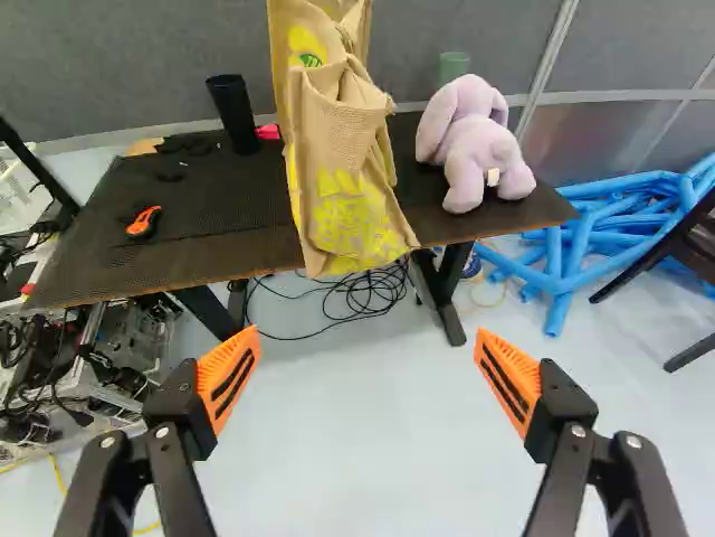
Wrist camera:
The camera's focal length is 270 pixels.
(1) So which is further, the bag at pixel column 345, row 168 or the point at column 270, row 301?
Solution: point at column 270, row 301
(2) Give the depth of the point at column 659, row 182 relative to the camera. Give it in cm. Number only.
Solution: 130.5
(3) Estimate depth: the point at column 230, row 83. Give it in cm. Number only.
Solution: 62.3
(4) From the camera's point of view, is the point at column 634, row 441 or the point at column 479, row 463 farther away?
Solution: point at column 479, row 463
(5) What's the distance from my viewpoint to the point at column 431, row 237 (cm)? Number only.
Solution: 53.3
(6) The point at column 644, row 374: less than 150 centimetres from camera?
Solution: Yes
